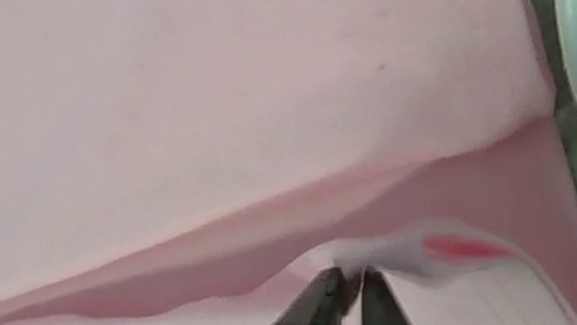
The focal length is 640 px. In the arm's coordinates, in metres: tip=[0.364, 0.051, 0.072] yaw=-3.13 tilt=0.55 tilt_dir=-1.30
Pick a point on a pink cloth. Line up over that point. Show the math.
Pink cloth: at (186, 54)
Where the gripper would land: (385, 208)
Error right in the picture ~ -0.062 m
Error up in the picture ~ 0.047 m
Picture right, in the arm's axes = (cos(yaw), sin(yaw)) = (cos(-3.13), sin(-3.13)) = (-1.000, -0.012)
Picture up, in the arm's axes = (-sin(yaw), cos(yaw)) = (0.012, -1.000)
Move = error right * picture right + error up * picture up = -0.062 * (-1.000, -0.012) + 0.047 * (0.012, -1.000) = (0.063, -0.046) m
New position = tip + move = (0.364, 0.051) + (0.063, -0.046) = (0.427, 0.005) m
Length of the move = sqrt(0.063**2 + (-0.046)**2) = 0.078 m
Lined up before the move (within 0.02 m)? 0.078 >= 0.02, so no
